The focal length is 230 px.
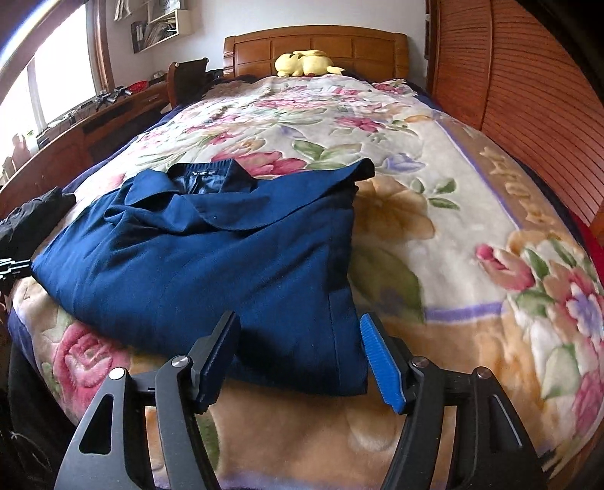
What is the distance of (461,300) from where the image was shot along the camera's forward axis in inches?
8.89

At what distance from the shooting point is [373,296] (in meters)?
0.25

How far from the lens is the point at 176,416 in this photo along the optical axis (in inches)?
1.80

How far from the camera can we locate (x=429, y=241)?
300 millimetres

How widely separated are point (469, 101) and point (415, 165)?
77.6cm

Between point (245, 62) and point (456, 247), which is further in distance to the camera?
point (245, 62)

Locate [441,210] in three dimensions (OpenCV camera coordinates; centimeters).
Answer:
(25.3, -7.2, 35.2)

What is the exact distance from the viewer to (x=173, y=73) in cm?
89.9

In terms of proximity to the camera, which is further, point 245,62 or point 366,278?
point 245,62

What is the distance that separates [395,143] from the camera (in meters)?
0.53

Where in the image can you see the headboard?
(313, 41)

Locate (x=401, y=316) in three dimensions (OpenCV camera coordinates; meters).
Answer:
(0.111, 0.070, 0.228)

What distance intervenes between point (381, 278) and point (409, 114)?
71.9cm

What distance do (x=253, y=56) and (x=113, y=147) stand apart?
1246mm

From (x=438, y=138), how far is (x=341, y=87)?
857 mm

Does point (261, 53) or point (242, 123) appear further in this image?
point (261, 53)

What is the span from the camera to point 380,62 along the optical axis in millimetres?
1224

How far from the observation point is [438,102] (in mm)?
1009
